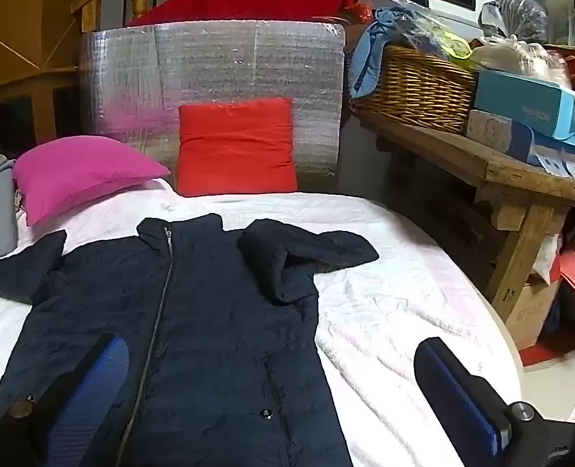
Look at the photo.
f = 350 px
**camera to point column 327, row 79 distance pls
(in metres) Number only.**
1.178

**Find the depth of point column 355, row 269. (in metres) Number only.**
0.675

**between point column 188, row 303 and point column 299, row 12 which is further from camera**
point column 299, row 12

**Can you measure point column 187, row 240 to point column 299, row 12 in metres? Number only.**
0.944

